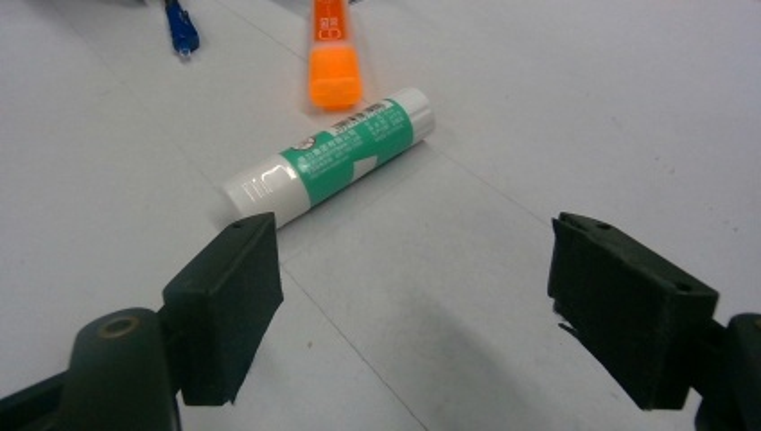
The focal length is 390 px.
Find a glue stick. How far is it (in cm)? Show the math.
Location: (332, 153)
Edge pixels: (234, 214), (429, 108)
Span in the image = √((429 − 234)² + (214 − 108)²) = 222 px
True span ≈ 9.5 cm
Distance = focal length × true span ÷ span in the image = 390 × 9.5 ÷ 222 = 16.7 cm
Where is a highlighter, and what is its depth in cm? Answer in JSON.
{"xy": [332, 54], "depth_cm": 20.9}
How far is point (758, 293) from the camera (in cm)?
14.4
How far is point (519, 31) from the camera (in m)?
0.26
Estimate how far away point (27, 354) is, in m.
0.13
